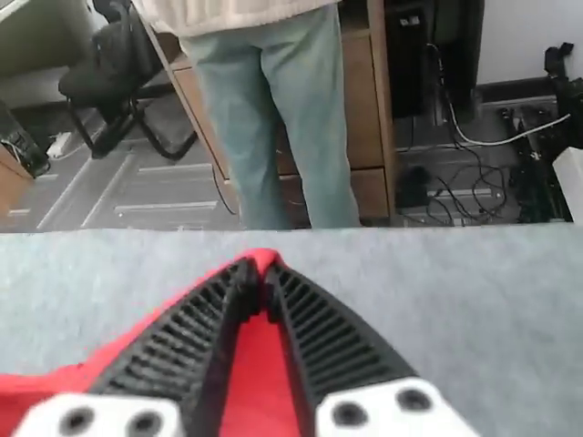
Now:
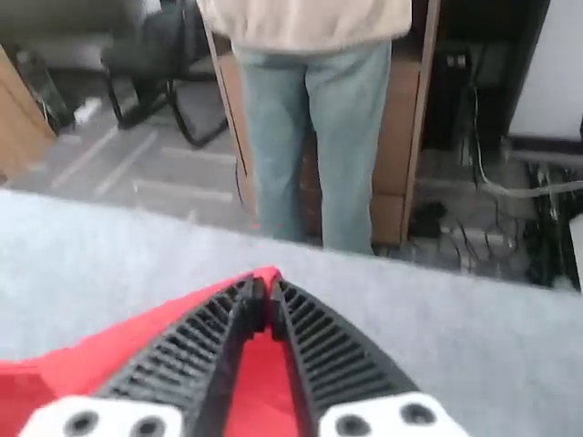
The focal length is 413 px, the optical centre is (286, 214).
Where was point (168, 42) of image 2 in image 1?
[123, 61]
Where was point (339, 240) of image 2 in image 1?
[327, 223]
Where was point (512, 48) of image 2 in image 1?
[463, 1]
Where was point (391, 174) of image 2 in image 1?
[366, 148]
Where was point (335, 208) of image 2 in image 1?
[317, 192]
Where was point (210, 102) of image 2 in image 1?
[179, 114]
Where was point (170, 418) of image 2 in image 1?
on the gripper
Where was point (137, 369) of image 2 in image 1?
on the gripper
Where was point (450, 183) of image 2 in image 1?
[429, 146]
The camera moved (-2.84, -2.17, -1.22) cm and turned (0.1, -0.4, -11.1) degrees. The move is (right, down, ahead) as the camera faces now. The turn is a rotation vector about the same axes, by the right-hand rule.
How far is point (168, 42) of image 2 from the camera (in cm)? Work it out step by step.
Match in image 1: (123, 61)
Lens distortion: small
Without the rotation = (123, 61) rotated by (-0.1, 0.4, 11.1) degrees = (159, 34)
Parallax in x = 159 − 168 = -9 px, too small to triangulate
Depth by eye ≈ 149.2 cm
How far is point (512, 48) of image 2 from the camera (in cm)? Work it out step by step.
Match in image 1: (463, 1)
Lens distortion: small
Without the rotation = (463, 1) rotated by (-0.1, 0.4, 11.1) degrees = (504, 40)
Parallax in x = 504 − 512 = -8 px, too small to triangulate
Depth by eye ≈ 124.8 cm
